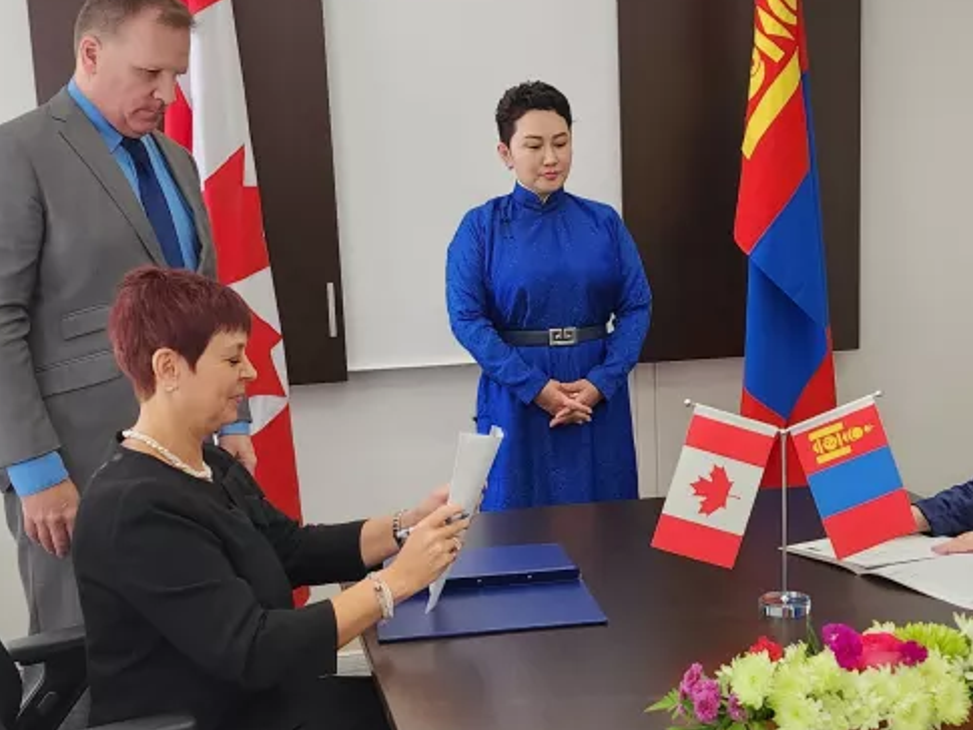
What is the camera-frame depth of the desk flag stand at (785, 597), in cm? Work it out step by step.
Edges: (785, 428), (784, 621)
Real size parallel to the image plane ≈ 29.5 cm
Size in pixels = √((785 - 784)² + (621 - 428)²) = 193 px
Focal length ≈ 1350 px
Distance from the camera = focal length × real size / size in pixels = 1350 × 29.5 / 193 = 206.3 cm
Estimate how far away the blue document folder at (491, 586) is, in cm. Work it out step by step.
Edges: (377, 632), (603, 612)
Real size parallel to the image plane ≈ 36.7 cm
Size in pixels = √((603 - 377)² + (632 - 612)²) = 227 px
Distance from the camera = focal length × real size / size in pixels = 1350 × 36.7 / 227 = 218.3 cm
